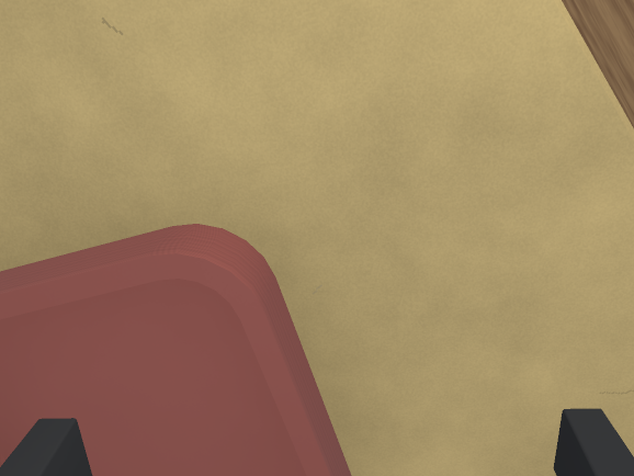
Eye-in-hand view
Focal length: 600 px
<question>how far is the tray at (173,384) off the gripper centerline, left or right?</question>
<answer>The left/right gap between the gripper fingers and the tray at (173,384) measures 57 mm to the left.</answer>
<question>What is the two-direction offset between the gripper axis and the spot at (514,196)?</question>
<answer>Relative to where the gripper currently aims, the spot at (514,196) lies 57 mm to the right and 35 mm up.</answer>
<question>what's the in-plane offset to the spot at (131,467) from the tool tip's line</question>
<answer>In the wrist camera view, aligning the jaws with the spot at (131,467) takes a move of 80 mm to the left and 79 mm down.</answer>
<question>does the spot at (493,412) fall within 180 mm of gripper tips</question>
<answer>yep</answer>
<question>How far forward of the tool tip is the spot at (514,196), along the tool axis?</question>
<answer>The approach depth from the fingertips to the spot at (514,196) is about 70 mm.</answer>
